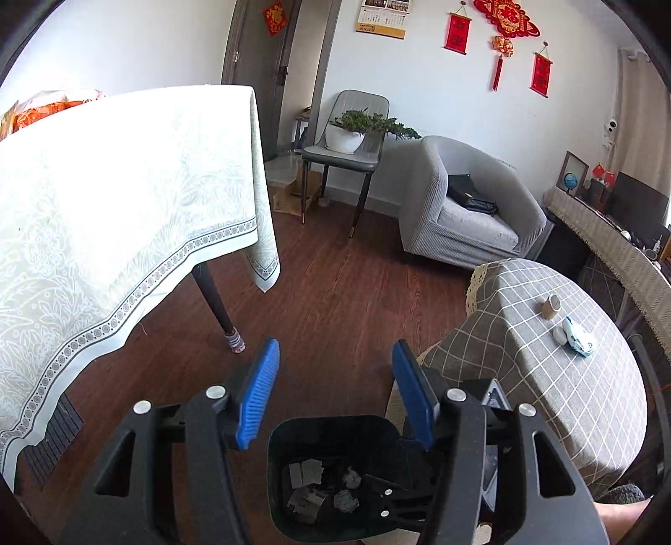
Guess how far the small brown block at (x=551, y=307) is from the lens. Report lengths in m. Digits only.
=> 0.292
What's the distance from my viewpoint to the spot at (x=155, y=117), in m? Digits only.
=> 0.197
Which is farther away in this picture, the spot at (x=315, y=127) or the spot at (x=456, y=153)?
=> spot at (x=315, y=127)
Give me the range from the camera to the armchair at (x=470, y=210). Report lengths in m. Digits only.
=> 1.175
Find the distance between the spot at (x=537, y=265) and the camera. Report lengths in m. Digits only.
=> 0.445
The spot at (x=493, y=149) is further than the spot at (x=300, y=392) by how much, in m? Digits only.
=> 0.612
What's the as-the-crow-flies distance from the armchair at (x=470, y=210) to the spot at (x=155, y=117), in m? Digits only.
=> 1.350
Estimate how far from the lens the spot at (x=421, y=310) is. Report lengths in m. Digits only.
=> 1.062
